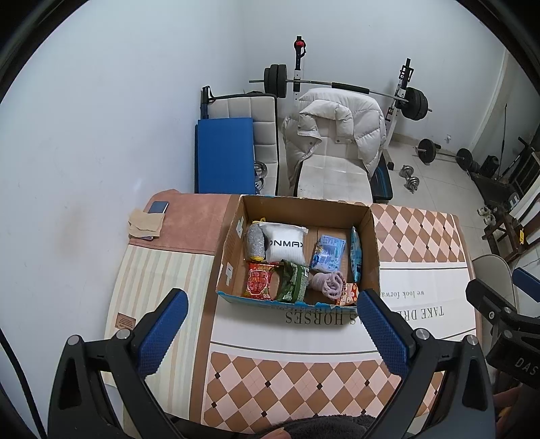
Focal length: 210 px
Q1. Width of the rolled purple cloth please. Answer in millimetres.
A1. The rolled purple cloth: about 52mm.

Q2. whats closer to the camera the checked tablecloth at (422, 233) or the open cardboard box
A2. The closer one is the open cardboard box.

